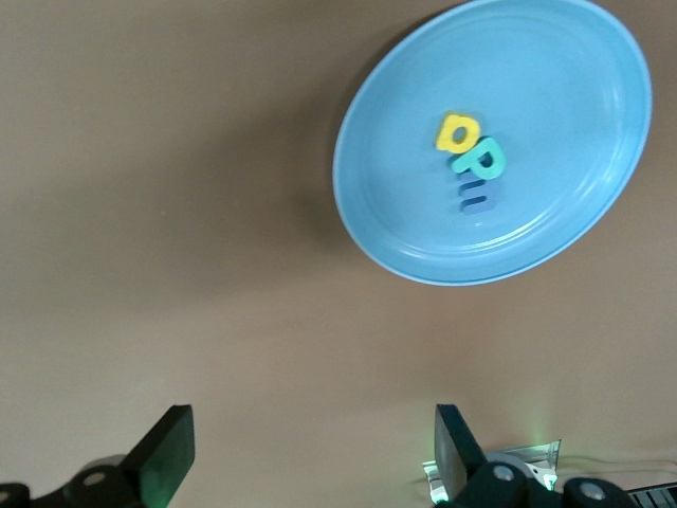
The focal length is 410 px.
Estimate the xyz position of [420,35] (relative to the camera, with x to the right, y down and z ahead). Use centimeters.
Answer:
(4.1, -11.6, 21.2)

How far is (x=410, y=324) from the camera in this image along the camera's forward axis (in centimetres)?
37.8

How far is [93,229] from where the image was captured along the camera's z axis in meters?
0.29

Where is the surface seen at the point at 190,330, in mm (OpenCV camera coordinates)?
(-133, 64, 361)

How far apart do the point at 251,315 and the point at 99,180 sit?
0.16m

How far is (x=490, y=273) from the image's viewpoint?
1.036 ft

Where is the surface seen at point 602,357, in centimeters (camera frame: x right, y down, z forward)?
(27.9, 10.5, 43.5)

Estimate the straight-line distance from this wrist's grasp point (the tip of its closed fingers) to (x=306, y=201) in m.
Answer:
0.16

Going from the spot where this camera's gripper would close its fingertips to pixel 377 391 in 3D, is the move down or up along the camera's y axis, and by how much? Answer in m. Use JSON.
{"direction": "down", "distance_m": 0.080}

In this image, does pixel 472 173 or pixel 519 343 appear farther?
pixel 519 343

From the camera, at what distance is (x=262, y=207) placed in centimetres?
28.9

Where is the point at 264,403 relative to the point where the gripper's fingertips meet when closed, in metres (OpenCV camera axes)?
(-0.072, 0.094, 0.275)

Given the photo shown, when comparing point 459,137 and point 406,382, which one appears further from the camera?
point 406,382

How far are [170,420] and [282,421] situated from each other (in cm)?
35.6

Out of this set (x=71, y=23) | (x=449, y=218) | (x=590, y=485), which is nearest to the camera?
(x=590, y=485)

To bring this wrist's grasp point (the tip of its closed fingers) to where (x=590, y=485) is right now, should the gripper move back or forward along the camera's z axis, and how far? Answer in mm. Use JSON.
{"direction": "back", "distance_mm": 67}

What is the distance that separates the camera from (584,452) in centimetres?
57.5

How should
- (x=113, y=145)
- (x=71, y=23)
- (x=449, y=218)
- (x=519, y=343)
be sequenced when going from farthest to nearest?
(x=519, y=343) → (x=449, y=218) → (x=113, y=145) → (x=71, y=23)

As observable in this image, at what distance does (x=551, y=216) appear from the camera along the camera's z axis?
0.30 metres

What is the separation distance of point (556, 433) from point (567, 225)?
36.6cm

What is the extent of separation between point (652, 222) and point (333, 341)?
0.932 ft

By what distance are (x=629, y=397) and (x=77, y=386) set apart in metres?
0.61

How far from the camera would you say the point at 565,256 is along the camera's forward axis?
0.34 metres

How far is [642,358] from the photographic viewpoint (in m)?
0.44

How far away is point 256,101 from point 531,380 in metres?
0.41

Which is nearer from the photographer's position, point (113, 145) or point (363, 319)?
point (113, 145)

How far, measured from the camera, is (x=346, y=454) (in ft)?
1.72
